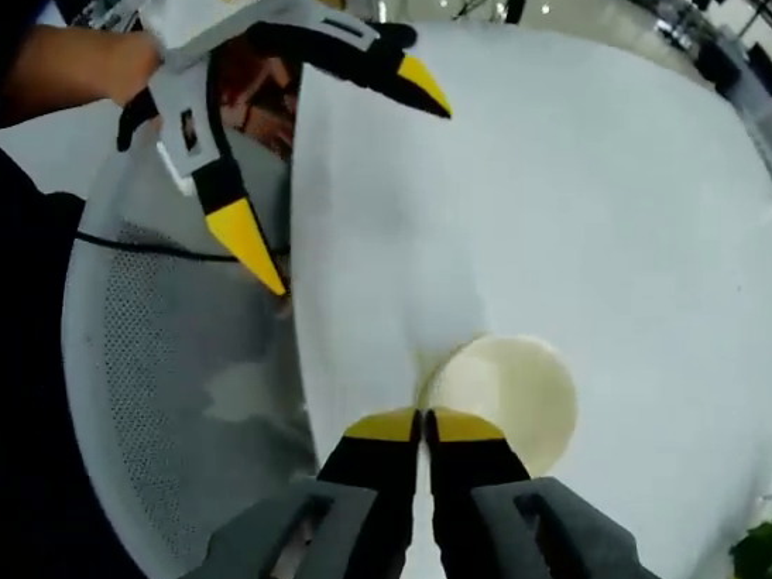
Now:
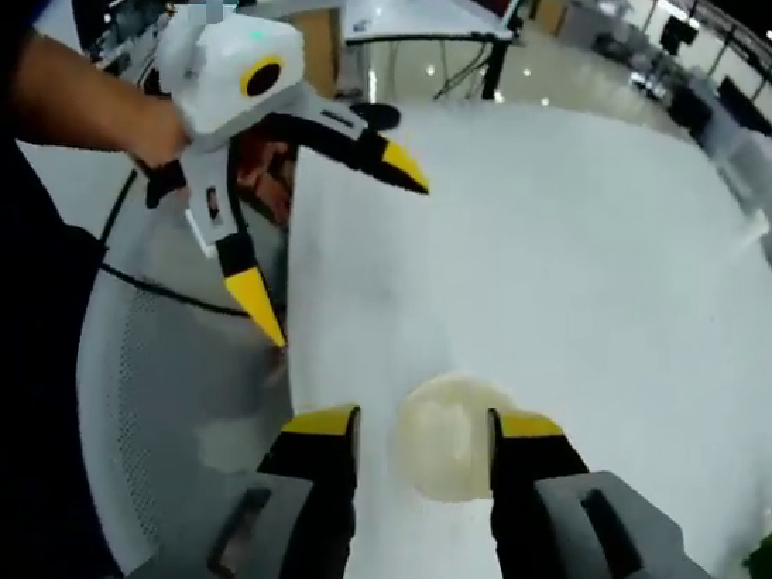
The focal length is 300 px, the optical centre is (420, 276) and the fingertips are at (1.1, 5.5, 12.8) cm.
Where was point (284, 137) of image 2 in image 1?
[277, 51]
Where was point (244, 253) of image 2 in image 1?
[230, 183]
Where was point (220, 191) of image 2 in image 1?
[198, 113]
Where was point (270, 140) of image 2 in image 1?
[261, 56]
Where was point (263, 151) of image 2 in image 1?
[257, 76]
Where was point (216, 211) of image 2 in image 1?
[194, 138]
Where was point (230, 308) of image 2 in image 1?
[218, 254]
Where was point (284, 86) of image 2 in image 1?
out of view
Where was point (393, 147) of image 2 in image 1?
[409, 60]
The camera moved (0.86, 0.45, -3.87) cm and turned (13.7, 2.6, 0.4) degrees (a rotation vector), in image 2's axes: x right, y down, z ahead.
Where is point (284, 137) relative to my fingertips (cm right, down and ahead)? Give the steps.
Match in image 1: (277, 51)
Lens distortion: too large to triangulate
Depth by eye ≈ 18.4 cm
Right of the camera ≈ -9.9 cm
Down from the camera ≈ -10.0 cm
Offset = (right, down, depth) − fingertips = (-9.9, -10.0, 18.4) − (1.1, 5.5, 12.8) = (-11.0, -15.5, 5.6) cm
Between the fingers? no
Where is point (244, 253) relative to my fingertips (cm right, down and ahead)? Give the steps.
Match in image 1: (230, 183)
Lens distortion: too large to triangulate
Depth by eye ≈ 14.5 cm
Right of the camera ≈ -9.7 cm
Down from the camera ≈ -1.3 cm
Offset = (right, down, depth) − fingertips = (-9.7, -1.3, 14.5) − (1.1, 5.5, 12.8) = (-10.8, -6.8, 1.7) cm
Between the fingers? no
